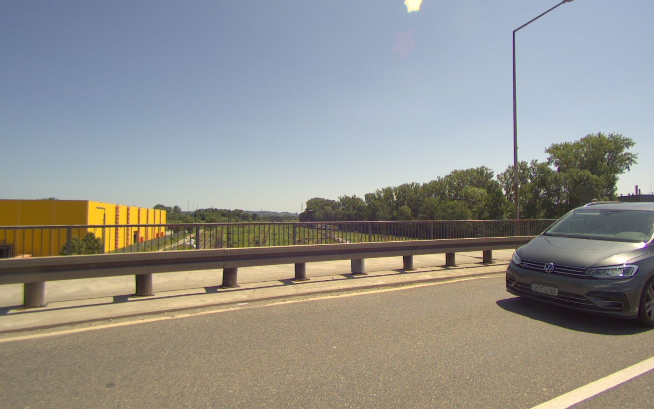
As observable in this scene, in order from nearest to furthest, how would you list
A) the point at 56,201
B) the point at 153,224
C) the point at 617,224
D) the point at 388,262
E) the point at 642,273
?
the point at 642,273 < the point at 617,224 < the point at 153,224 < the point at 388,262 < the point at 56,201

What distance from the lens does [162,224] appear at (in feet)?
26.6

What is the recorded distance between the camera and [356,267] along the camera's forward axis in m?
7.40

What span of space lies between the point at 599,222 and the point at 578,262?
2.44m

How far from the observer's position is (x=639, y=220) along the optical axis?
7.26 m

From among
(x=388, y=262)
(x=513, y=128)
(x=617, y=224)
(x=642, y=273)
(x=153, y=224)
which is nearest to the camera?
(x=642, y=273)

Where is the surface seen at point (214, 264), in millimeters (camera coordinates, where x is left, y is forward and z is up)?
(1782, 5750, -912)

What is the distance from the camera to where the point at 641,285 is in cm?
476

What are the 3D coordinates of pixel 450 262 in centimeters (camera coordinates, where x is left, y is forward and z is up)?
(-296, 869, -133)

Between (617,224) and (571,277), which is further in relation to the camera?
(617,224)

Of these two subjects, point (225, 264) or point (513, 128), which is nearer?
point (225, 264)

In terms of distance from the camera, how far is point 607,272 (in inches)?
196

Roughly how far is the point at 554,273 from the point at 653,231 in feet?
7.44

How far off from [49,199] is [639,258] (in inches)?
3847

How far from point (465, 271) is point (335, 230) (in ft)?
12.4

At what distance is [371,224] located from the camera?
1090 cm

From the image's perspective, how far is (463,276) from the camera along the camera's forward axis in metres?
7.50

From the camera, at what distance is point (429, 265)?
8.60 metres

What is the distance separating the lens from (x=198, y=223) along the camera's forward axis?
27.9 feet

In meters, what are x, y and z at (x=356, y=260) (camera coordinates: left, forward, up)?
(-0.60, 7.44, -1.10)

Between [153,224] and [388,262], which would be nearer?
[153,224]

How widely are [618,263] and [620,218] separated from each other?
2.18 meters

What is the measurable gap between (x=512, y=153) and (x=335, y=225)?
878 centimetres
